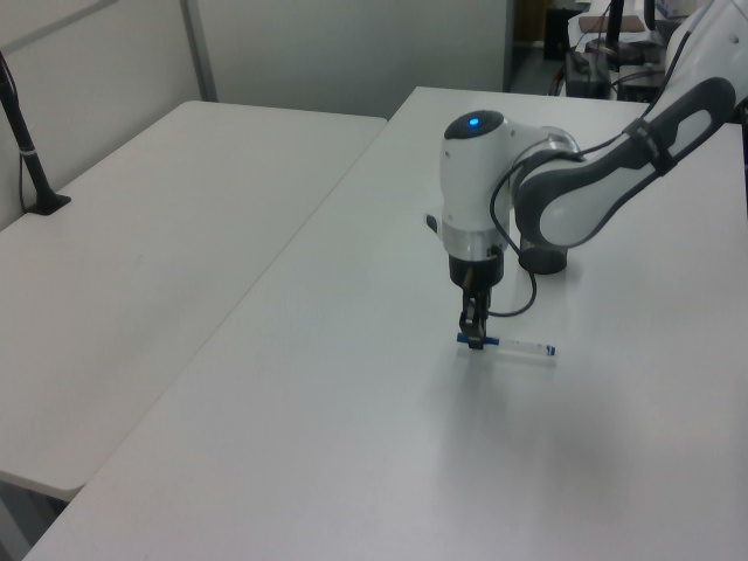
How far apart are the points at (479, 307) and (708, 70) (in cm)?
40.0
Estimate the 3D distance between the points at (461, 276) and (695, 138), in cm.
33.1
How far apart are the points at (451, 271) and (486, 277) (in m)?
0.050
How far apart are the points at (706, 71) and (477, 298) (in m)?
0.387
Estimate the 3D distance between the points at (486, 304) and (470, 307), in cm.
3.1
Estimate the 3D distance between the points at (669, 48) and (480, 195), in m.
0.261
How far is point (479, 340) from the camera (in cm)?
103.3
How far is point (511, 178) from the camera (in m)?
0.861
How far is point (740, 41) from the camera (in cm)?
73.8
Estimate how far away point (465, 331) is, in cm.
98.2
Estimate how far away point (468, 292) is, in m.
0.960
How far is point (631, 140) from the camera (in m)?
0.756
